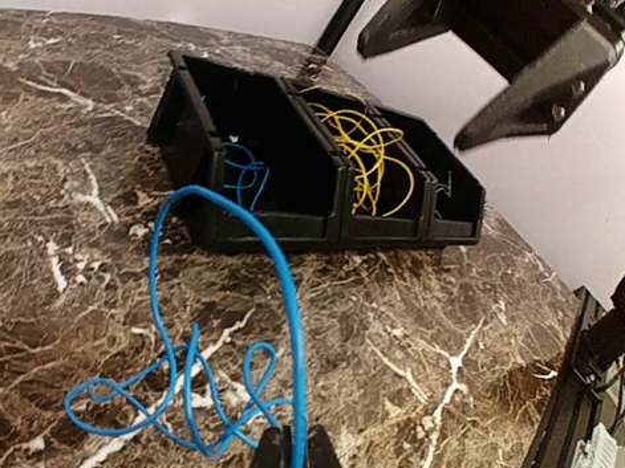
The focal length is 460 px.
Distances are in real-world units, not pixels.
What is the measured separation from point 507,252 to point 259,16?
587 millimetres

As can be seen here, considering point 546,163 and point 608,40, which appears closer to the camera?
point 608,40

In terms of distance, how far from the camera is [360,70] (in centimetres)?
92.2

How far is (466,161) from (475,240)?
1.168 feet

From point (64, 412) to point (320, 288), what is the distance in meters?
0.222

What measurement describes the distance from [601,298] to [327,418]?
68.2 centimetres

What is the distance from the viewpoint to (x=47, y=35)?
1.356 ft

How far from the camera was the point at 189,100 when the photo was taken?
1.030ft

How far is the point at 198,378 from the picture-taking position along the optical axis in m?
0.254

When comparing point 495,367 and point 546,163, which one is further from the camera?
point 546,163

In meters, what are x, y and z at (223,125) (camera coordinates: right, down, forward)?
(-0.088, -0.108, 0.438)

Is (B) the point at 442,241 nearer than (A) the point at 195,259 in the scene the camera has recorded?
No

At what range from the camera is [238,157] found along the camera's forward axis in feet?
1.428

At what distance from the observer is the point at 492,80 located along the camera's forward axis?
75.9 cm

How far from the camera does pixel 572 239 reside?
2.405 ft

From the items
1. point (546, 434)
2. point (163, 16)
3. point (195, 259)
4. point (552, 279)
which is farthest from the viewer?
point (552, 279)

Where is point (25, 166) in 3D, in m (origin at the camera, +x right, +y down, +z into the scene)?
(-0.210, -0.047, 0.285)

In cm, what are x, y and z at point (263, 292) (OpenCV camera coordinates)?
(-3.6, 4.3, 33.2)

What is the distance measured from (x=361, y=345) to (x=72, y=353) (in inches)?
8.32

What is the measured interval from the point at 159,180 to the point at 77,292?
134 mm

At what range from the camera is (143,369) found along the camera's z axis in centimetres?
23.9

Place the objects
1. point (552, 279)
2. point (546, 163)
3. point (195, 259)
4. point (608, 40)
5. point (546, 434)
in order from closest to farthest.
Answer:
point (608, 40) < point (195, 259) < point (546, 434) < point (552, 279) < point (546, 163)

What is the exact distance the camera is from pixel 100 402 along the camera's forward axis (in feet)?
0.691
